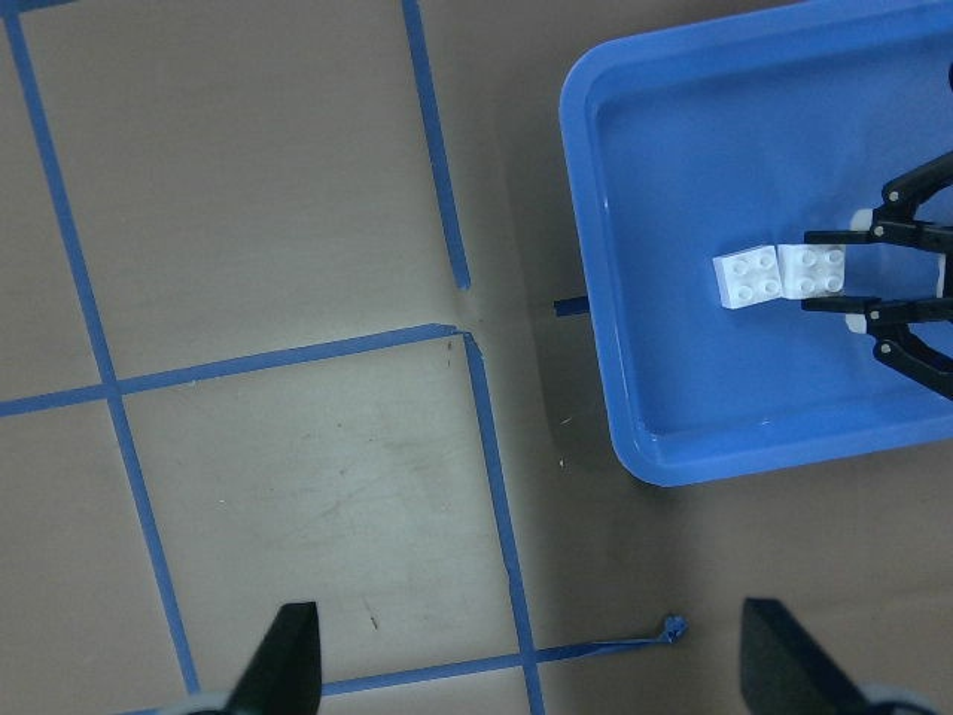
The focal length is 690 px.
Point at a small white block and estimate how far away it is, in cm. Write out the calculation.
Position in the image: (749, 279)
Edge pixels: (718, 284), (777, 270)
Size in pixels = √((777 − 718)² + (284 − 270)²) = 61 px
True size ≈ 3.5 cm
Distance from the camera = focal length × true size / size in pixels = 690 × 3.5 / 61 = 39.6 cm
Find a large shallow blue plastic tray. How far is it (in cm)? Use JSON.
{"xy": [730, 134], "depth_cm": 42.0}
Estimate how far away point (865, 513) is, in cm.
46.3
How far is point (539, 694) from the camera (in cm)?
48.9
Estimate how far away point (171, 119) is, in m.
0.426
